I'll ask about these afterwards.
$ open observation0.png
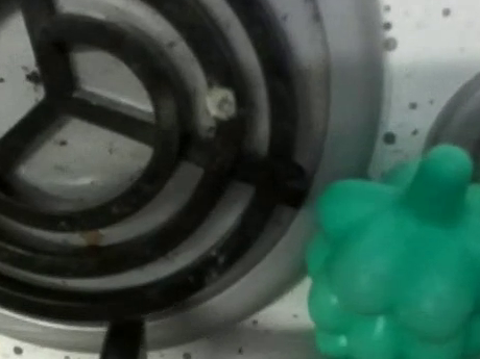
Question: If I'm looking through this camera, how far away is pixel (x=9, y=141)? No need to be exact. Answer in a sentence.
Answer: It's 18 cm away.

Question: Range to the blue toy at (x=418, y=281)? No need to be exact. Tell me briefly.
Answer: Roughly 14 cm.

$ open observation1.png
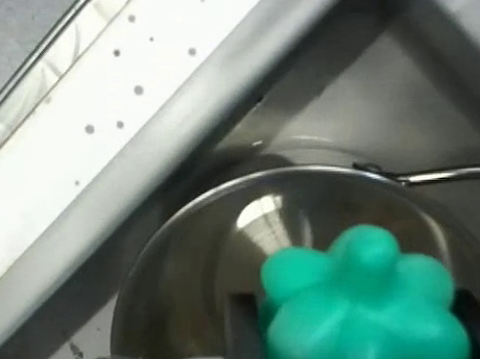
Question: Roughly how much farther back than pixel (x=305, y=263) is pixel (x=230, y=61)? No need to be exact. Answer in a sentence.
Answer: Pixel (x=230, y=61) is 5 cm farther back.

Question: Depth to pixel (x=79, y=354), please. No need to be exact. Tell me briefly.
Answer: About 28 cm from the camera.

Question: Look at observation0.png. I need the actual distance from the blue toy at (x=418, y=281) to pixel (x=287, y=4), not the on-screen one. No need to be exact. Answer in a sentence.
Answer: It comes to 6 cm.

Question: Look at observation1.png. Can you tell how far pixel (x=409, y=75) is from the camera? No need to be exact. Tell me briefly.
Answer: Around 24 cm.

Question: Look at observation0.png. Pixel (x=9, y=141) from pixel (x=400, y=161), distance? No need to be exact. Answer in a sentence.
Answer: I'd say 9 cm.

